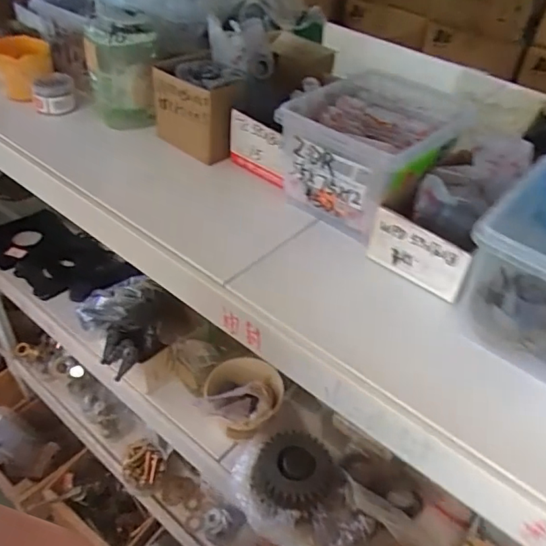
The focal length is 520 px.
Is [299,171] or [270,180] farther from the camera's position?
[270,180]

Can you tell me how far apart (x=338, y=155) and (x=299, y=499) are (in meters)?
0.422

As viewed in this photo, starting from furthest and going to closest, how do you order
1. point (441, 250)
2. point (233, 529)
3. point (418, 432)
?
point (233, 529) → point (441, 250) → point (418, 432)

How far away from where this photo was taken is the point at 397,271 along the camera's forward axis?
0.547 m

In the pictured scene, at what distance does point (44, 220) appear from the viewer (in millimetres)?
1066

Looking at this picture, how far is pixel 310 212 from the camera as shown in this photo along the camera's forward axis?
60.8 centimetres

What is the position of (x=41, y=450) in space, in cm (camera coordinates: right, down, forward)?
(-54.0, 41.4, 120.7)

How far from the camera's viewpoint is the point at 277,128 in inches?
23.43

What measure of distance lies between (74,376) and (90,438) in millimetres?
143

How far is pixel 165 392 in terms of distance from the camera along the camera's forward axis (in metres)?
0.811

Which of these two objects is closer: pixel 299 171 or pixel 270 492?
pixel 299 171

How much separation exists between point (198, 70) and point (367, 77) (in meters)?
0.218

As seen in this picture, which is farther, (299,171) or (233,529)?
(233,529)

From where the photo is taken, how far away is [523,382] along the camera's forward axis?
1.554 feet

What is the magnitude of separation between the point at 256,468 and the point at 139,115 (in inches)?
19.99

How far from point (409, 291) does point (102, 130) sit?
0.473 m

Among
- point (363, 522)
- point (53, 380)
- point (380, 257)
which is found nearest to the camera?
point (380, 257)

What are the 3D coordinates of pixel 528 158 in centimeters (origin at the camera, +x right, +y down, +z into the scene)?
(26.3, -11.8, 53.2)

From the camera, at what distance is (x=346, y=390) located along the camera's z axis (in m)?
0.451

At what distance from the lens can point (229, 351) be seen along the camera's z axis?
857 millimetres

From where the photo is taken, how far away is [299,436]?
705 millimetres

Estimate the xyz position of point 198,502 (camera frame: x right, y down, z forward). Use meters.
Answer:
(-0.152, 0.468, 1.052)

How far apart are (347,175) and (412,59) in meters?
0.665
